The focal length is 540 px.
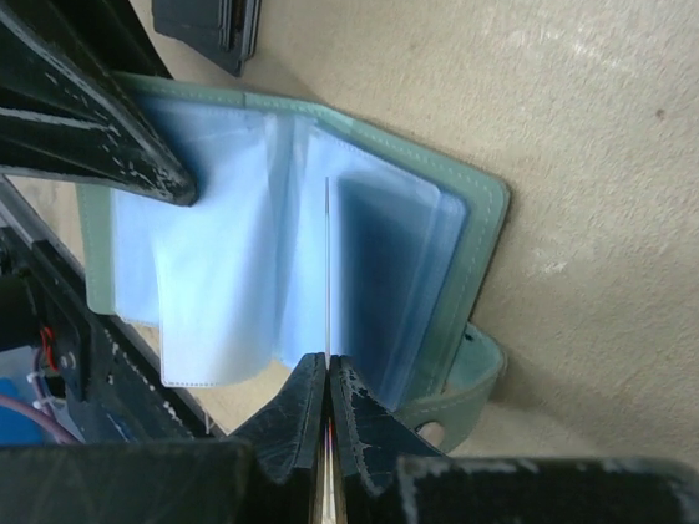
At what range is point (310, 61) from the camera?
18.4 centimetres

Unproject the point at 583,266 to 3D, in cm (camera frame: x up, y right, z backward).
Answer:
(-0.1, 5.6, -13.1)

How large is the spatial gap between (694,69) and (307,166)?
11.0 centimetres

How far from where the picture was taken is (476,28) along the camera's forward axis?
0.140 metres

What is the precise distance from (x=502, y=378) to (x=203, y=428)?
20.4 centimetres

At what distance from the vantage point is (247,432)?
0.085m

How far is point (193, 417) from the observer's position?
1.013ft

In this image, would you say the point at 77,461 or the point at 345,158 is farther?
the point at 345,158

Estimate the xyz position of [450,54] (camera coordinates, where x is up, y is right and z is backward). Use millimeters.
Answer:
(56, 27, -147)

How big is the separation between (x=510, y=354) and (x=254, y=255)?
3.45 inches

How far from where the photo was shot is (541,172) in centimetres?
13.5

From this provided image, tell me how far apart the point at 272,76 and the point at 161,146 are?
0.176 ft

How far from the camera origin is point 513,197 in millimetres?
141

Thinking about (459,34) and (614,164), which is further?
(459,34)

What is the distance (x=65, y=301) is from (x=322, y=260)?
1.004 feet

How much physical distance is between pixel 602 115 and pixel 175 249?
13.7 centimetres

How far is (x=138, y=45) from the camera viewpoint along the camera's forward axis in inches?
6.77

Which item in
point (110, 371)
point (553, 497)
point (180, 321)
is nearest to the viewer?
point (553, 497)

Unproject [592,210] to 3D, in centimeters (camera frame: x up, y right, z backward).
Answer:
(1.2, 5.6, -12.7)

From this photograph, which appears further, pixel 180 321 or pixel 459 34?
pixel 180 321

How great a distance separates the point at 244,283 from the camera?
184 mm

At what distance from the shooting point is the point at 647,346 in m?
0.124

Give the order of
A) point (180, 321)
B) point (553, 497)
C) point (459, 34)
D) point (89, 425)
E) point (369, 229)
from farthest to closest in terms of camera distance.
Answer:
point (89, 425), point (180, 321), point (369, 229), point (459, 34), point (553, 497)
